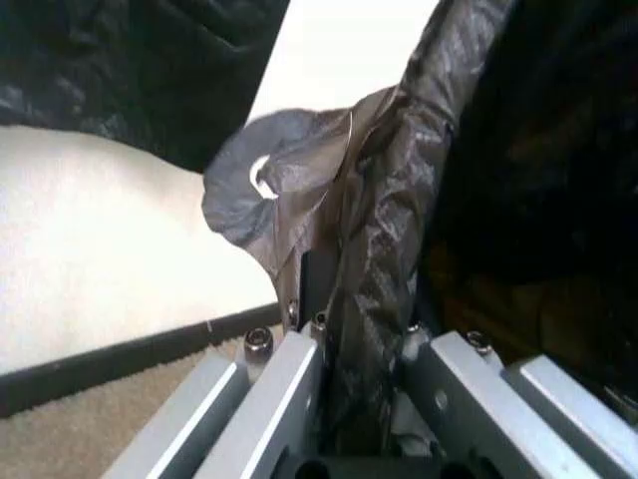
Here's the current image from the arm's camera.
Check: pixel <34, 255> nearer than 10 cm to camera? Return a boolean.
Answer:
False
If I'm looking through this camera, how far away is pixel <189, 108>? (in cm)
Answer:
35.8 cm
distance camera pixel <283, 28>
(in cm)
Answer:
42.3 cm
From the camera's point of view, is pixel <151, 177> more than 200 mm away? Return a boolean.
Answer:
True
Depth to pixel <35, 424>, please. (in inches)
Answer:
16.5 in
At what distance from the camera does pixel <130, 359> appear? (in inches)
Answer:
20.2 in
